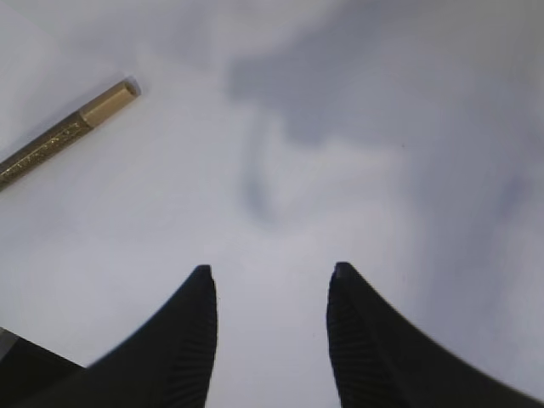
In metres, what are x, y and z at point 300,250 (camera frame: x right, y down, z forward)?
(0.016, 0.038, 0.253)

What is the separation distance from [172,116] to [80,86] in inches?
2.36

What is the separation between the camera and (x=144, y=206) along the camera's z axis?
26.2 centimetres

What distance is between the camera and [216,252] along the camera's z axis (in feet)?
0.853

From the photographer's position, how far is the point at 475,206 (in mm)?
235

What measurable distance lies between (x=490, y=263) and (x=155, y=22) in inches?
9.31

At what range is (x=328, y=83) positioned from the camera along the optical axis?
23.5 centimetres

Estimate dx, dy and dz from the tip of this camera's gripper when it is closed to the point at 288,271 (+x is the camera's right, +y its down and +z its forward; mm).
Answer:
(10, 26, 135)

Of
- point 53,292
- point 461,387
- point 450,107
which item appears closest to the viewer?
point 461,387

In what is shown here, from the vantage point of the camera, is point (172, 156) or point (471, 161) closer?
point (471, 161)

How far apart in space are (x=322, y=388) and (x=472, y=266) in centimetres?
11.8

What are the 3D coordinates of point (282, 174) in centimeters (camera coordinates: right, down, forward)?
(0.5, -0.8, 24.7)

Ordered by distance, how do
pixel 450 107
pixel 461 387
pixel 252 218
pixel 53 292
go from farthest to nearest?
pixel 53 292 → pixel 252 218 → pixel 450 107 → pixel 461 387

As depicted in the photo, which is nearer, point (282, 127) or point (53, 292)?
point (282, 127)

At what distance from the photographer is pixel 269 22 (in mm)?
234

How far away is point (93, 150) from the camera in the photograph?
0.856 ft

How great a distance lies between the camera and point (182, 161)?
25.4cm

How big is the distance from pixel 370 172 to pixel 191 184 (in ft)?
0.351

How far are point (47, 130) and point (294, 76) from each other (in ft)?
0.504

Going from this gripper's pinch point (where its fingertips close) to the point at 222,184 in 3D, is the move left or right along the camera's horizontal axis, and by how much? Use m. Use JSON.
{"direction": "left", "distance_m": 0.030}

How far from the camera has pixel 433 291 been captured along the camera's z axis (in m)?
0.246

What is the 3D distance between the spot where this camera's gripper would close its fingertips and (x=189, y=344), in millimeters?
40

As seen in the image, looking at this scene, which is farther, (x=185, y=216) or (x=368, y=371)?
(x=185, y=216)

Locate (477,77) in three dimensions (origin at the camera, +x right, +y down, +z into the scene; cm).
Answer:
(10.8, -5.9, 22.4)

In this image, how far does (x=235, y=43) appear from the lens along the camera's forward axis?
23.8cm

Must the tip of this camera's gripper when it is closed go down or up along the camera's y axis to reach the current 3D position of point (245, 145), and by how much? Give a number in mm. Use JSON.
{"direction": "up", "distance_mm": 50}

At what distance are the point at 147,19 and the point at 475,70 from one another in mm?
185
